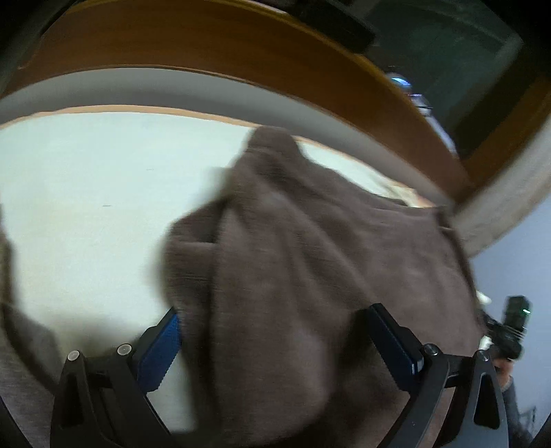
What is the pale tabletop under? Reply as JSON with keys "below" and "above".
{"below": "pale tabletop", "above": "crumpled brown fabric"}
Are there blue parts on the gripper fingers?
Yes, blue tips.
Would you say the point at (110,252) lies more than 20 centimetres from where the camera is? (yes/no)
no
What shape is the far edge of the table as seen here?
Curved, like an arc.
